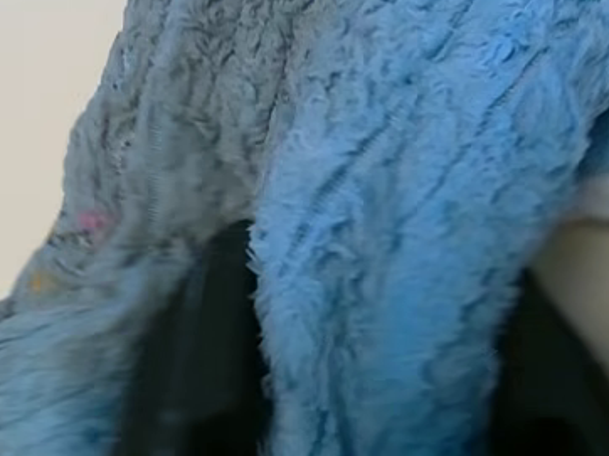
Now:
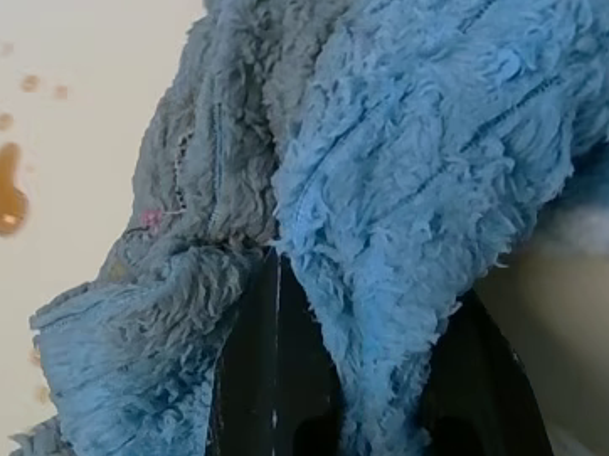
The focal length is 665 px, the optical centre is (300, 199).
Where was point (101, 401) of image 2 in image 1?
moved
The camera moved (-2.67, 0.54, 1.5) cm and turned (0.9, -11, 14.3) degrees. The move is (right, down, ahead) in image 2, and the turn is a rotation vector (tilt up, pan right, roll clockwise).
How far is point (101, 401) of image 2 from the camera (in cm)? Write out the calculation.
Same point in image 1: it moved, so can't triangulate
Depth by eye ≈ 9.7 cm
